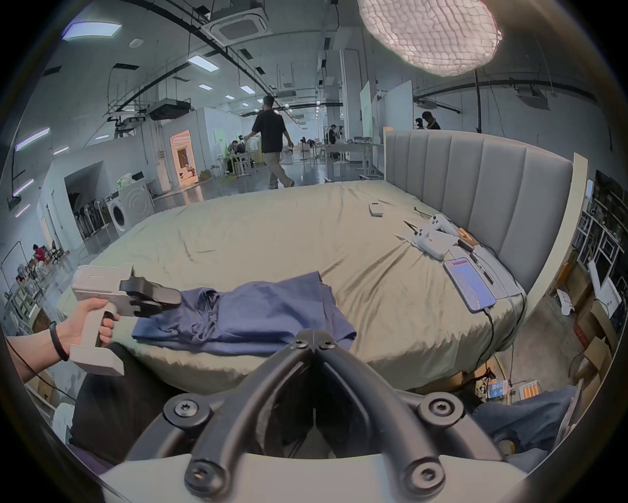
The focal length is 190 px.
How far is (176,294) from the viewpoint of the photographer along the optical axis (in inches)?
10.88

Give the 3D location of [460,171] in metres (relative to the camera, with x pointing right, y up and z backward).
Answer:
(0.522, 0.285, -0.485)

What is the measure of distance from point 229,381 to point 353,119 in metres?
6.468

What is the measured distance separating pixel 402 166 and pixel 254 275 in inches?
37.57

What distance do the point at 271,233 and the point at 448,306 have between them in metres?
0.544

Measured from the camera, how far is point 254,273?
44.0 centimetres

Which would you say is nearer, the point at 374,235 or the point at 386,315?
the point at 386,315

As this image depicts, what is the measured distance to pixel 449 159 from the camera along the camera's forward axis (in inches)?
20.70

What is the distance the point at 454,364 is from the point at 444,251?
11.88 inches

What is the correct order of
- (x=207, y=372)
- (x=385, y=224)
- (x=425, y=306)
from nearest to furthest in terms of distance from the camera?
(x=207, y=372) < (x=425, y=306) < (x=385, y=224)

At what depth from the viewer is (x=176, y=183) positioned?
19.132 ft

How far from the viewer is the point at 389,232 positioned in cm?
56.1

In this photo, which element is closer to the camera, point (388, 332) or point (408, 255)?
point (388, 332)

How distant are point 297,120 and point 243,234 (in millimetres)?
7150

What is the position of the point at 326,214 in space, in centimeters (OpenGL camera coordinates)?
(5.0, 14.5, -71.4)

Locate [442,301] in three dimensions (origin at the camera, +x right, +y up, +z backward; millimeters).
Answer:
(261, -101, -312)

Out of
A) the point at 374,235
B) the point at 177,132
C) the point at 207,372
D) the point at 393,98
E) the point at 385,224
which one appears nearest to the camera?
the point at 207,372

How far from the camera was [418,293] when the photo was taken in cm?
34.1

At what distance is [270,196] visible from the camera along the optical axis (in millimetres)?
1014

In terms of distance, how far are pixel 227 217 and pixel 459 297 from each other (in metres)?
0.903

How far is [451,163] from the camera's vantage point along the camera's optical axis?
0.519m

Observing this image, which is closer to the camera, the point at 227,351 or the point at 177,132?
the point at 227,351

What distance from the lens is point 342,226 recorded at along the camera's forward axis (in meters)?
0.614
